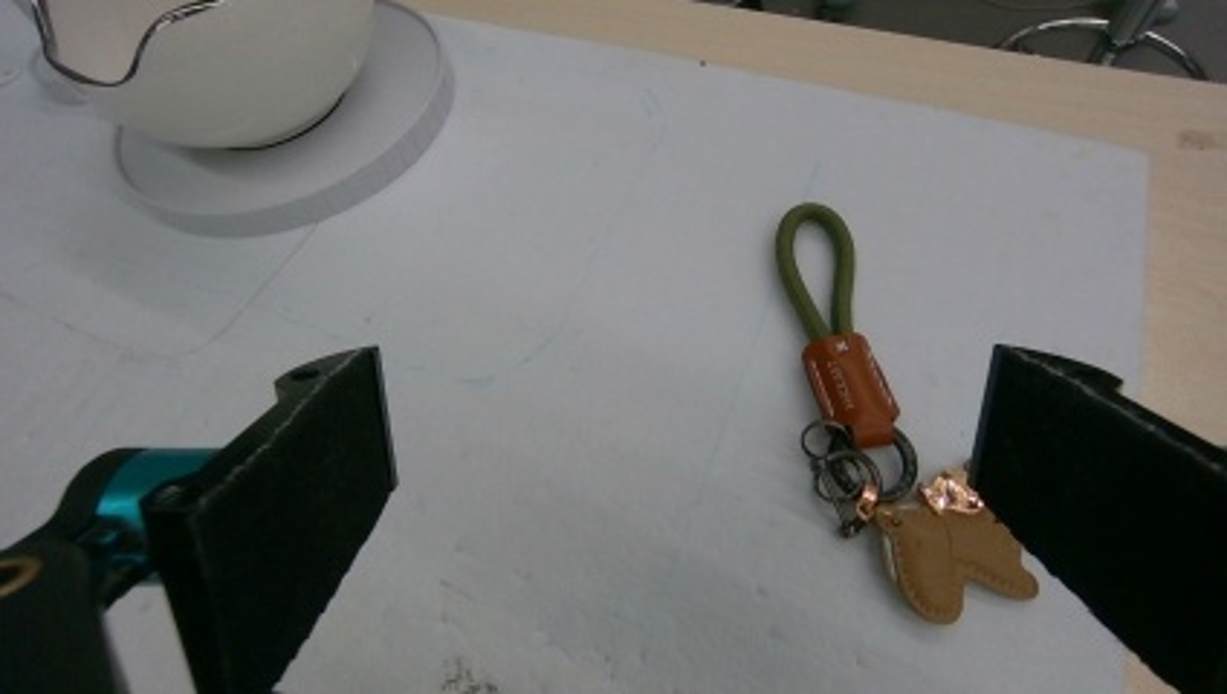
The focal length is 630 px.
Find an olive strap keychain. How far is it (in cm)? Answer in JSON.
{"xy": [947, 545], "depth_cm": 18.3}
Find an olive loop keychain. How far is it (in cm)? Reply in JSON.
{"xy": [858, 406], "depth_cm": 20.2}
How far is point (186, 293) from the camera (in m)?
0.271
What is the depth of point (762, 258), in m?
0.250
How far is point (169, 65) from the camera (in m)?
0.226
